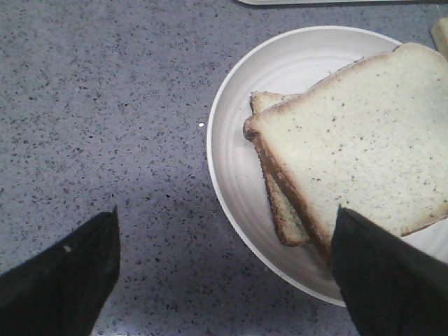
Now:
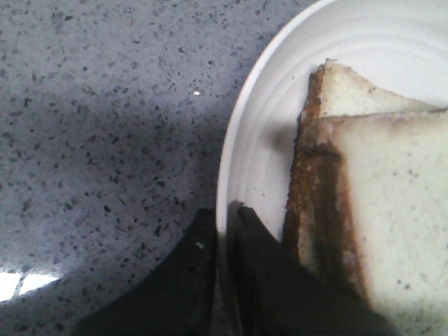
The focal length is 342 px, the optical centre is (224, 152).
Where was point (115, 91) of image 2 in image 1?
[157, 135]
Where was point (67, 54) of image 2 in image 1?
[130, 123]
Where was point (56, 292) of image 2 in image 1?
[150, 242]
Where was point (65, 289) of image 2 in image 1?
[154, 240]
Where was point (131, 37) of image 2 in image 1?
[160, 105]
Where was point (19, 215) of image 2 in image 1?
[125, 207]
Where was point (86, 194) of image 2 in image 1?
[154, 190]
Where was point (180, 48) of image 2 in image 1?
[187, 103]
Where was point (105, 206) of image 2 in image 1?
[165, 195]
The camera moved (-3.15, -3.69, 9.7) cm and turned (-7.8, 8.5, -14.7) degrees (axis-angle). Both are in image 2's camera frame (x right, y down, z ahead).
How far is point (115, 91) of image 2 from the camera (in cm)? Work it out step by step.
In image 1: (157, 135)
Lens distortion: small
With the camera's turn undone = (157, 135) rotated by (7.8, -8.5, 14.7) degrees = (114, 62)
Parallax in y = 62 - 91 = -29 px
Pixels from centre = 62 - 152 = -90 px
Depth = (focal length · move down - pixels from centre · move ahead) / parallax = (342 · (-3.69) - (-90) · 9.7) / (-29) = (-1261.98 - (-873)) / (-29) = -388.98 / (-29) = 13.4 cm
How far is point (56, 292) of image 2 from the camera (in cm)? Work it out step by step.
In image 1: (150, 242)
Lens distortion: small
With the camera's turn undone = (150, 242) rotated by (7.8, -8.5, 14.7) degrees = (82, 169)
Parallax in y = 169 - 292 = -123 px
Pixels from centre = 169 - 152 = 17 px
Depth = (focal length · move down - pixels from centre · move ahead) / parallax = (342 · (-3.69) - 17 · 9.7) / (-123) = (-1261.98 - 164.9) / (-123) = -1426.88 / (-123) = 11.6 cm
